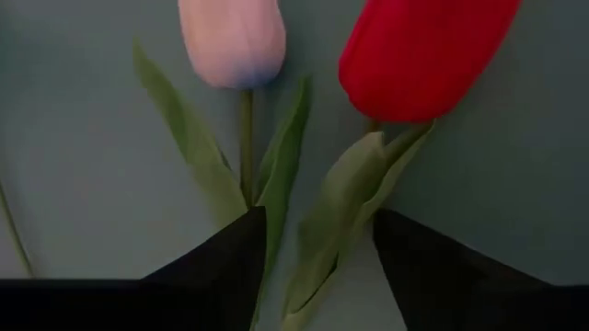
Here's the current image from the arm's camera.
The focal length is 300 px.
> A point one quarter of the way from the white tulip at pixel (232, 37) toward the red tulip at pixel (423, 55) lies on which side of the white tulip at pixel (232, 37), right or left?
Right.
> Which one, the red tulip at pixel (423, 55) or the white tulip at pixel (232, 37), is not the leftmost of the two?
The red tulip.
